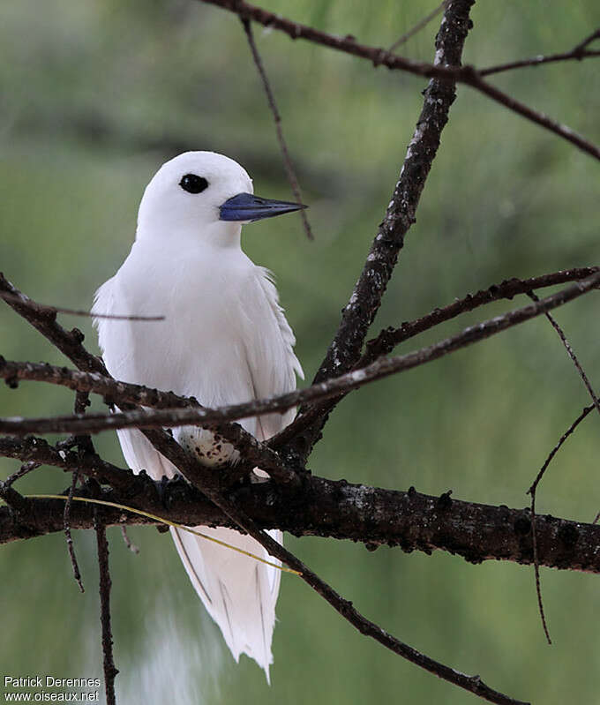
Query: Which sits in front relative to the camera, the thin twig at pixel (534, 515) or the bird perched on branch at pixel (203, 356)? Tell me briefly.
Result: The thin twig, by the look of it.
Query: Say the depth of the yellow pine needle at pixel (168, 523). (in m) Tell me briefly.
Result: About 0.68 m from the camera.
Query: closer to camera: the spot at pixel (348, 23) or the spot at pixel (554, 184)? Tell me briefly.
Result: That would be the spot at pixel (348, 23).
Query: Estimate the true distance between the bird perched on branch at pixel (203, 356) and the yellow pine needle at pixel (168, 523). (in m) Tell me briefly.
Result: I get 0.13 m.
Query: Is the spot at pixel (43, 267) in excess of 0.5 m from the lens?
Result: yes
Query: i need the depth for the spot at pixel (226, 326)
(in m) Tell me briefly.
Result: Approximately 0.79 m.
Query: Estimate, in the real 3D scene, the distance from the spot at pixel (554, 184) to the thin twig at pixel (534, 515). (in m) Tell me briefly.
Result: ~0.45 m
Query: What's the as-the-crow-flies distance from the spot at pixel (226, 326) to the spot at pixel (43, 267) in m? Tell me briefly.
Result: Best guess: 0.36 m.
